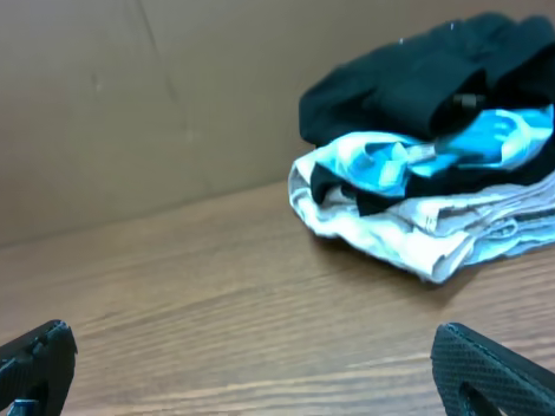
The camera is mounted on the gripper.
Aligning the claw with the dark cloth near (415,89) in the gripper's own frame takes 134 millimeters right and 24 millimeters up.
The forward offset of the dark cloth near (415,89) from the gripper's fingertips along the gripper's pointing direction is 260 millimeters.
